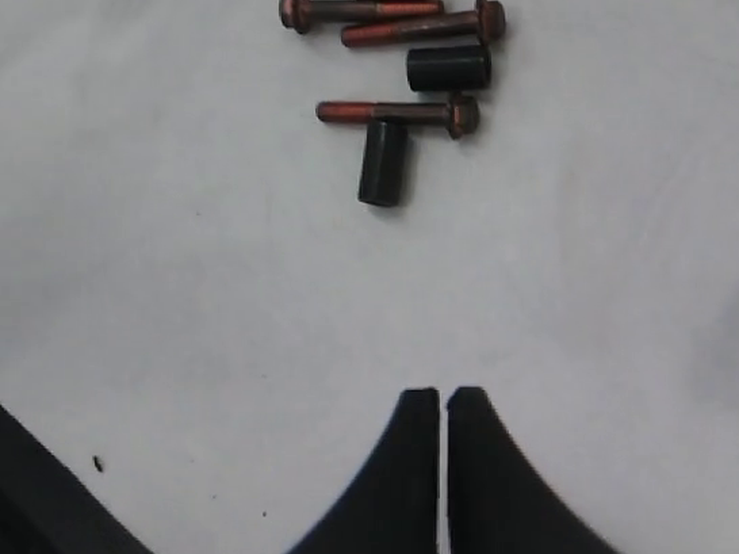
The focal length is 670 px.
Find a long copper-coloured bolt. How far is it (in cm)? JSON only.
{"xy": [299, 12], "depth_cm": 29.5}
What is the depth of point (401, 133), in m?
0.281
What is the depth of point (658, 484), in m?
0.250
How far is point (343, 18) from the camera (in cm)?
29.6
